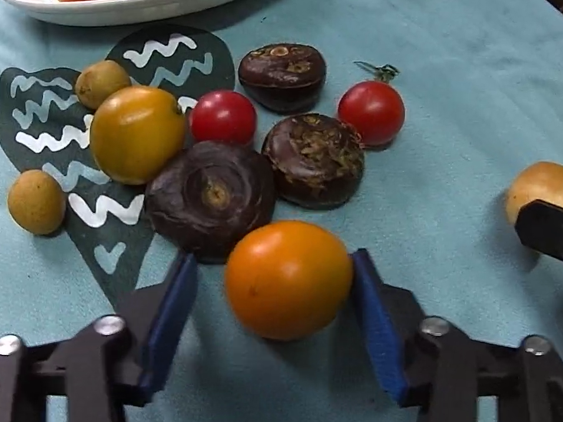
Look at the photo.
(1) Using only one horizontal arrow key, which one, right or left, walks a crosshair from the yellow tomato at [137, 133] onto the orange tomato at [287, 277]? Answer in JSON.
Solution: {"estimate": "right"}
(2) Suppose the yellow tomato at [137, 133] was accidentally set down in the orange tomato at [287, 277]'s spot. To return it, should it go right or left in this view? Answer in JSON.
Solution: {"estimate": "left"}
